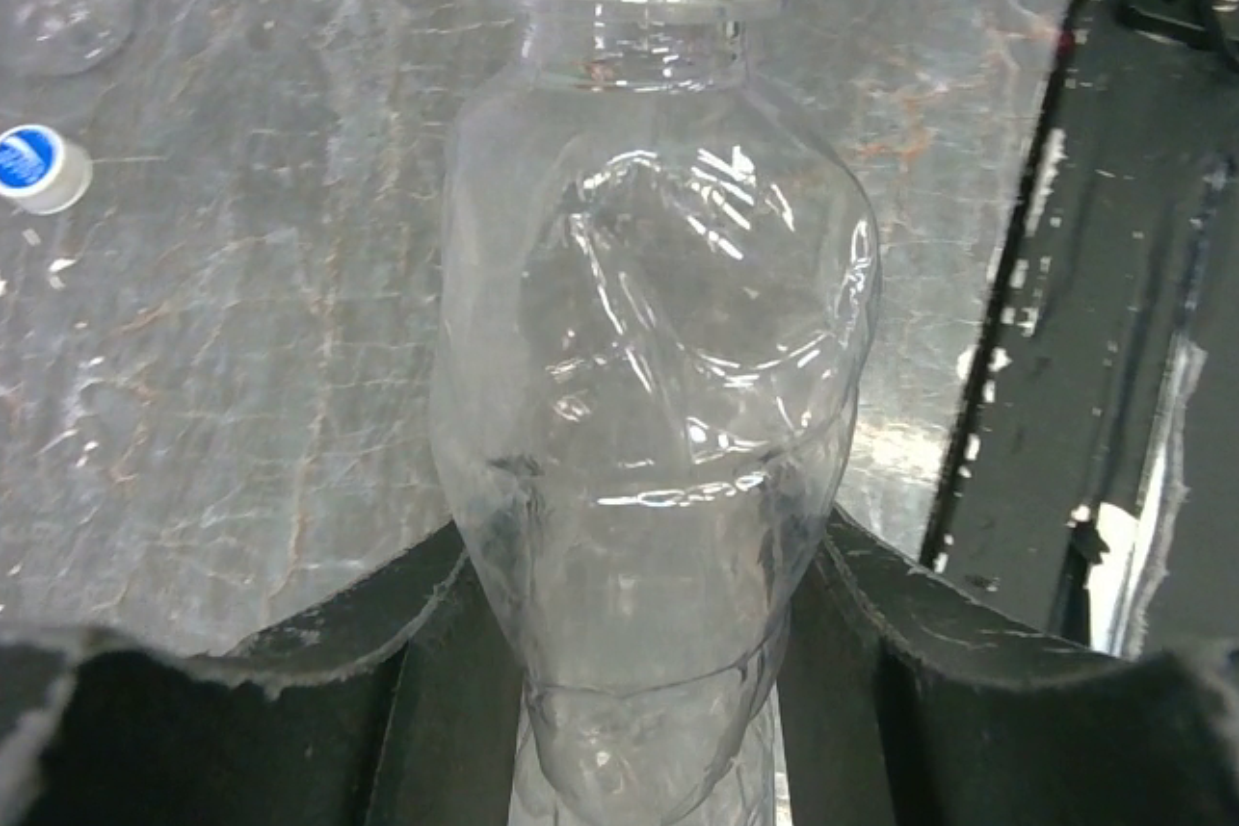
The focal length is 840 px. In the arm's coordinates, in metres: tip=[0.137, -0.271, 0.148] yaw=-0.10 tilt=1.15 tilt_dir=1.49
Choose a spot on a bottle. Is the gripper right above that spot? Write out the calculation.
Bottle: at (661, 249)
Where the gripper would land: (655, 479)
Error right in the image ~ 0.005 m
Error up in the image ~ 0.010 m
Image right, in the arm's axes = (cos(yaw), sin(yaw)) = (cos(-0.10), sin(-0.10)) = (0.995, -0.100)
Image up, in the arm's axes = (-sin(yaw), cos(yaw)) = (0.100, 0.995)
Move = error right * image right + error up * image up = 0.005 * (0.995, -0.100) + 0.010 * (0.100, 0.995) = (0.006, 0.009) m
Target = tip + move = (0.137, -0.271) + (0.006, 0.009) = (0.143, -0.262) m
Length of the move = sqrt(0.006**2 + 0.009**2) = 0.011 m
Lined up (within 0.02 m)? 0.011 < 0.02, so yes
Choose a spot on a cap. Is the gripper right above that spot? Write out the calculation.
Cap: at (37, 162)
Where the gripper would land: (655, 479)
Error right in the image ~ -0.234 m
Error up in the image ~ 0.136 m
Image right, in the arm's axes = (cos(yaw), sin(yaw)) = (cos(-0.10), sin(-0.10)) = (0.995, -0.100)
Image up, in the arm's axes = (-sin(yaw), cos(yaw)) = (0.100, 0.995)
Move = error right * image right + error up * image up = -0.234 * (0.995, -0.100) + 0.136 * (0.100, 0.995) = (-0.219, 0.159) m
Target = tip + move = (0.137, -0.271) + (-0.219, 0.159) = (-0.082, -0.112) m
Length of the move = sqrt((-0.219)**2 + 0.159**2) = 0.271 m
Lined up (within 0.02 m)? 0.271 >= 0.02, so no
